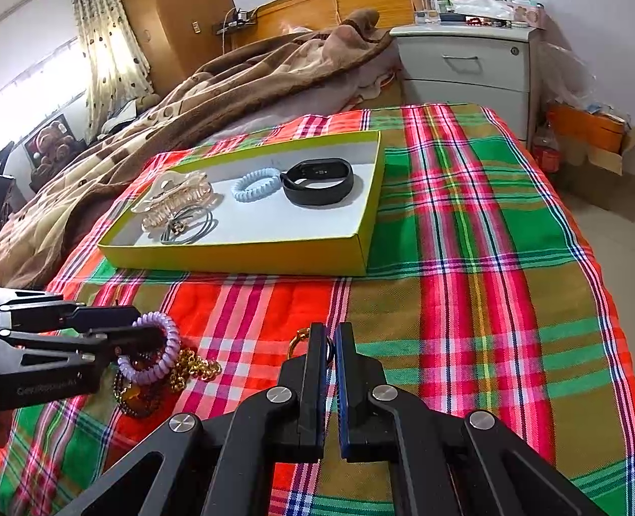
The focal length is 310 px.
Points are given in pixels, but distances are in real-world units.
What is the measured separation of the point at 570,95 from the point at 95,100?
2875 mm

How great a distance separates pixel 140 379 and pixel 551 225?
0.294m

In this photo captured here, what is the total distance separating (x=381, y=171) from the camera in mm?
249

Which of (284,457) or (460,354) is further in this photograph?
(460,354)

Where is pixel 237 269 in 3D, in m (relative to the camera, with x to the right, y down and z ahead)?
(-0.058, 0.008, 0.220)

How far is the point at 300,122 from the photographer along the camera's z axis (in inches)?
15.55

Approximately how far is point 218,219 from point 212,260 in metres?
0.081

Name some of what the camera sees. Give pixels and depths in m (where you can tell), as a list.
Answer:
- yellow-rimmed tray (238, 256): 0.208 m
- brown blanket (207, 97)
- purple spiral tie (162, 345)
- grey nightstand (471, 62): 0.623 m
- small gold ring (301, 337)

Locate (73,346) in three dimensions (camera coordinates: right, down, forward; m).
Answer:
(-0.122, 0.045, 0.115)

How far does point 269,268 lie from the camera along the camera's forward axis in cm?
20.9

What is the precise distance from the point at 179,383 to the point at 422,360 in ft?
0.471

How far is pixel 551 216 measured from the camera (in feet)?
0.587

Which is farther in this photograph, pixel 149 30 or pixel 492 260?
pixel 149 30

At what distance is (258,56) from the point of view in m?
1.195

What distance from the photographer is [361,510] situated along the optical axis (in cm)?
9.9

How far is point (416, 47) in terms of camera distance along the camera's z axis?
0.696 m

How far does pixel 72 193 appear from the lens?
28.20 inches
